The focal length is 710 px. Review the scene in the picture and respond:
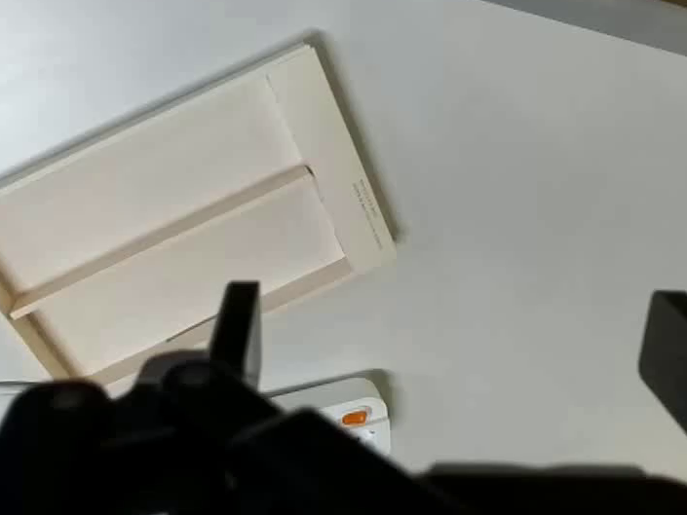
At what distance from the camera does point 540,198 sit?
62.6 centimetres

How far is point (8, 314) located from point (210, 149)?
0.195 metres

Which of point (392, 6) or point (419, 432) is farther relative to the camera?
point (419, 432)

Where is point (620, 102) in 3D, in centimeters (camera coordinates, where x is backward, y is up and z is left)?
(-60.2, 13.0, -23.2)

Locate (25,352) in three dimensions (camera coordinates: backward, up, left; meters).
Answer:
(-0.541, -0.073, 0.242)

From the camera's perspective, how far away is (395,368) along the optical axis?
0.672m

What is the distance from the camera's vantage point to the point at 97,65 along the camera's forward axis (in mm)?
479

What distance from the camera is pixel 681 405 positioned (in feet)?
0.483

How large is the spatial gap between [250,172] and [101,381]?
0.696ft

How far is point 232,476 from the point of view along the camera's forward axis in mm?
98

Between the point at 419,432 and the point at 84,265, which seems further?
the point at 419,432

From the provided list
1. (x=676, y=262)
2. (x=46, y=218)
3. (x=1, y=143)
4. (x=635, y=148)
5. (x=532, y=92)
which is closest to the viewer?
(x=1, y=143)

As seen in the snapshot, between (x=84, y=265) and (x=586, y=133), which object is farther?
(x=586, y=133)

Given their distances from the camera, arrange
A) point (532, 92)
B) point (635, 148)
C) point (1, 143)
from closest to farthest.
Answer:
1. point (1, 143)
2. point (532, 92)
3. point (635, 148)

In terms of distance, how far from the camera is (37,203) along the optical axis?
0.510 metres

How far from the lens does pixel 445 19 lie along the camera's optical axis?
529mm

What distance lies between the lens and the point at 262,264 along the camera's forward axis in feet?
1.904

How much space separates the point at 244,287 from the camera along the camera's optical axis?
0.148 m

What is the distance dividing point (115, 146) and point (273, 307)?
0.179 metres

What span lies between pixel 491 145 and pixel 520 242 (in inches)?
4.03

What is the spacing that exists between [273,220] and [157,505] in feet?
1.489

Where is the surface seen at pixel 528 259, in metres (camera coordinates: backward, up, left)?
(-0.653, -0.001, -0.167)

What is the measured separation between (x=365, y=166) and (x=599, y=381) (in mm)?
367
